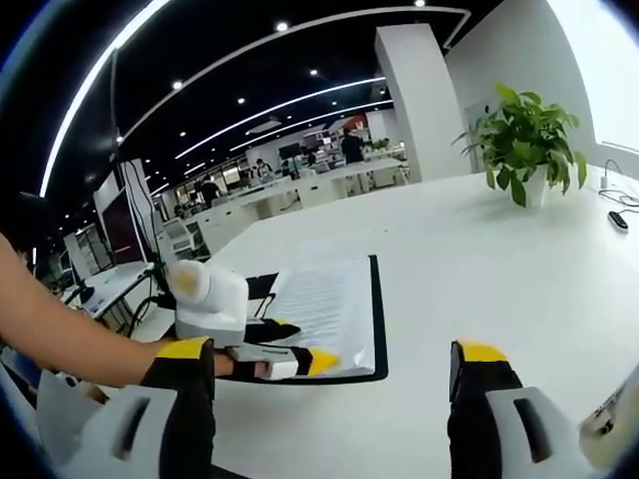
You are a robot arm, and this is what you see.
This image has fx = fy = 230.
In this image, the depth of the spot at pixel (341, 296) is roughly 1.3 feet.
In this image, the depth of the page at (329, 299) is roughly 1.3 feet.
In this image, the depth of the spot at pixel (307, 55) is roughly 10.1 feet.
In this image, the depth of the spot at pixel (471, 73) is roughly 7.2 feet.
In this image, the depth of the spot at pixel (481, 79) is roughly 6.6 feet.
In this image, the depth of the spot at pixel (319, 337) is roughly 1.0 feet.
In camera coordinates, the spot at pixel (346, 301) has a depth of 1.2 feet.
